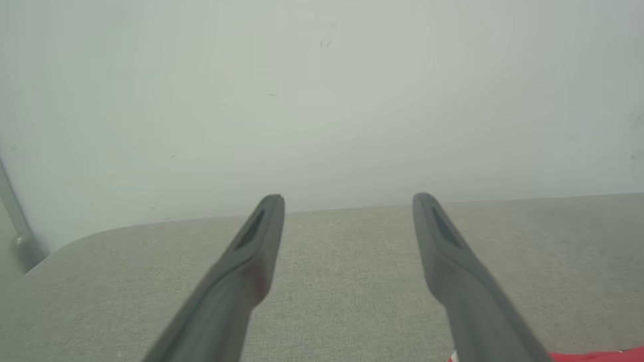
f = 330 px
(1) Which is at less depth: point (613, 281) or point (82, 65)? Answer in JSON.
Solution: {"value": "point (613, 281)"}
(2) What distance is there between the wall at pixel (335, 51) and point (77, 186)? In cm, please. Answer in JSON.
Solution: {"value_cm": 60.0}
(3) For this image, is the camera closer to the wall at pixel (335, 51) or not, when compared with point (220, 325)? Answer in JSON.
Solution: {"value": false}
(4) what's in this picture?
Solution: two dark grey gripper fingers are over a plain grey surface in front of a pale wall, with a bit of something red at the bottom right.
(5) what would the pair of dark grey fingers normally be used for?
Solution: gripping and picking things up
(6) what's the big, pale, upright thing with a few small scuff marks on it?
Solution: a wall
